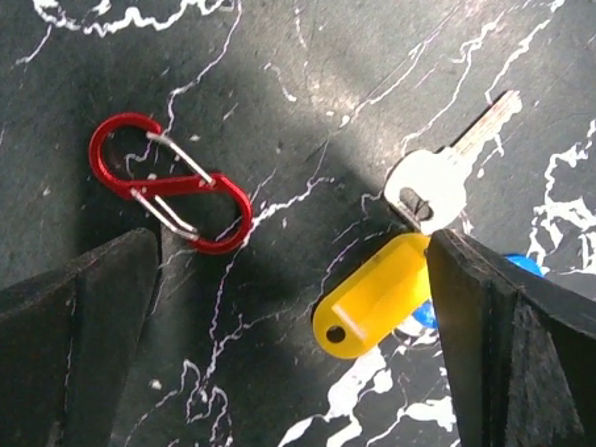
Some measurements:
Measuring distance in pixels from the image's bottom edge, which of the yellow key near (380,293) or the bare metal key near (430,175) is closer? The yellow key.
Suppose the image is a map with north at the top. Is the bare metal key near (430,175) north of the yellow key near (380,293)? Yes.
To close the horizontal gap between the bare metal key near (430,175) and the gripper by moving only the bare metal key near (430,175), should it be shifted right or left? Left.
